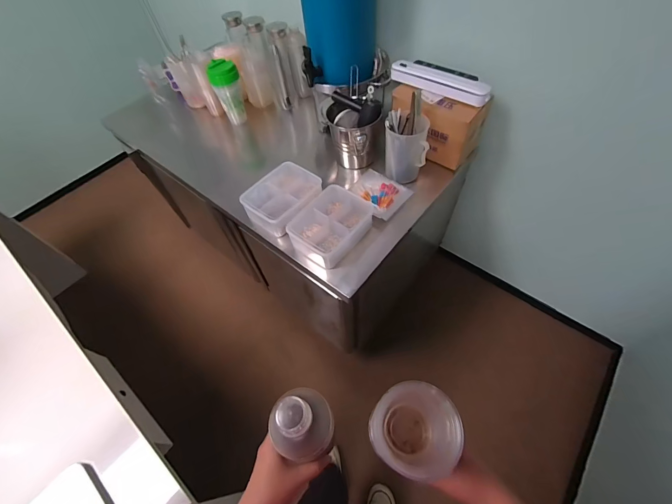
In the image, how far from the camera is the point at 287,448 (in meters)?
0.40

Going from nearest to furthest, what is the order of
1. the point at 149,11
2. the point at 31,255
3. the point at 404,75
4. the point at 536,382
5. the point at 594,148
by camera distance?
the point at 594,148 → the point at 404,75 → the point at 536,382 → the point at 31,255 → the point at 149,11

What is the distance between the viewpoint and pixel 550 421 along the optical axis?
1187mm

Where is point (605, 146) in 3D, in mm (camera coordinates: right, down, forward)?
(666, -260, 769)

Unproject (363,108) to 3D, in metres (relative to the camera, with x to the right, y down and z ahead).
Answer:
(0.088, -0.467, 1.011)

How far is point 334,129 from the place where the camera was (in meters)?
1.05

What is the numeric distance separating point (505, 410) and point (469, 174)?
958mm

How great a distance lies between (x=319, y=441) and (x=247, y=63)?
1.36 metres

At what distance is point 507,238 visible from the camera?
121.9cm

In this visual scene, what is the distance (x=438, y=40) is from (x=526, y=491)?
63.35 inches

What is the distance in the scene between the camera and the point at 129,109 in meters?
1.41

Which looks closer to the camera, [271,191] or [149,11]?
[271,191]

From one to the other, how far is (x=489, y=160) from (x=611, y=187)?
0.43 metres

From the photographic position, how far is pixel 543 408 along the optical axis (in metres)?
1.21

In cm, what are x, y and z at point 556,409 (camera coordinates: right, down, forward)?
(84.7, 60.3, 119.4)

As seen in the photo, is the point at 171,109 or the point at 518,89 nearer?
the point at 518,89

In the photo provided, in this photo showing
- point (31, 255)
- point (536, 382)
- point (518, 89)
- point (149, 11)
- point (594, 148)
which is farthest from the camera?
point (149, 11)

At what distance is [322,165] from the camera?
55.37 inches

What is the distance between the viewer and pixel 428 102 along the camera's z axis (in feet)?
3.25

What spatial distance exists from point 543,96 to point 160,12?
2205 mm

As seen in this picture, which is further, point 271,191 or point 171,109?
point 171,109

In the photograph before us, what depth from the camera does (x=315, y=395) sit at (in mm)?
439

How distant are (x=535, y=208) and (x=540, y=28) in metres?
0.52
